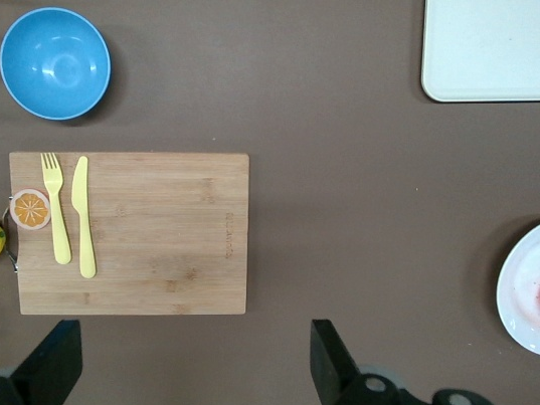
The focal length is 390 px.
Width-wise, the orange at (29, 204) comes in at 5.5 cm.
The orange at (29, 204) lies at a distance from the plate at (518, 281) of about 73.5 cm.
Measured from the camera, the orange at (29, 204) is 54.0 cm away.
